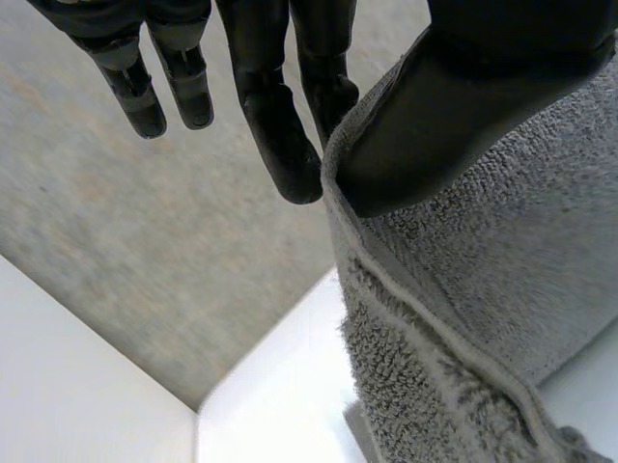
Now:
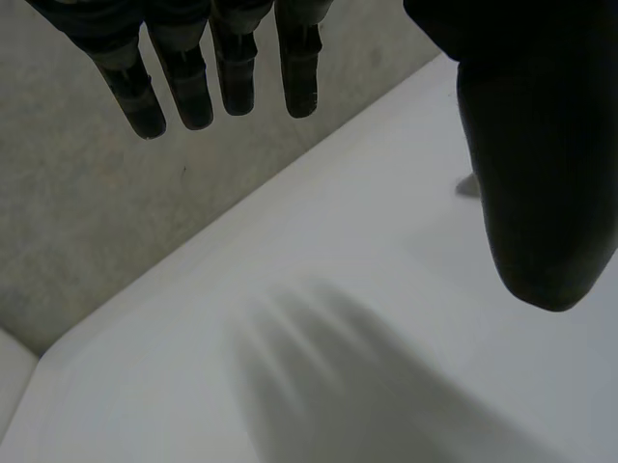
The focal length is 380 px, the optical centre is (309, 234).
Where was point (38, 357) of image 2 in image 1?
[194, 412]
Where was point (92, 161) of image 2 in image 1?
[219, 251]
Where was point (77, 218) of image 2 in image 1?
[212, 297]
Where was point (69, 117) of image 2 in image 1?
[200, 220]
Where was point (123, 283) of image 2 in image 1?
[250, 345]
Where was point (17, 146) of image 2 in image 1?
[168, 249]
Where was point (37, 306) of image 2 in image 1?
[190, 370]
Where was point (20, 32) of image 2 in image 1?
[165, 166]
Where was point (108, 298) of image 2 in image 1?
[241, 359]
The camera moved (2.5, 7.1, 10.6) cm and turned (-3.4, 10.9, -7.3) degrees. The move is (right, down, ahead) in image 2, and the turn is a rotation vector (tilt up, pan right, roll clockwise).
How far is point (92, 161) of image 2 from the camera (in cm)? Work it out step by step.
Match in image 1: (219, 251)
Lens distortion: small
Corrected for the turn = (219, 251) rotated by (3.4, -10.9, 7.3) degrees = (138, 212)
Disparity in y = 212 − 161 = 51 px
Pixels from centre = 212 − 234 = -22 px
Depth = (focal length × move down − pixels from centre × move ahead) / disparity = (380 × 7.1 − (-22) × 10.6) / 51 = (2698 − (-233.2)) / 51 = 2931.2 / 51 = 57.5 cm
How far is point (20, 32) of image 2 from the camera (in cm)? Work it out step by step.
Match in image 1: (165, 166)
Lens distortion: small
Corrected for the turn = (165, 166) rotated by (3.4, -10.9, 7.3) degrees = (85, 110)
Disparity in y = 110 − 32 = 78 px
Pixels from centre = 110 − 234 = -124 px
Depth = (focal length × move down − pixels from centre × move ahead) / disparity = (380 × 7.1 − (-124) × 10.6) / 78 = (2698 − (-1314.4)) / 78 = 4012.4 / 78 = 51.4 cm
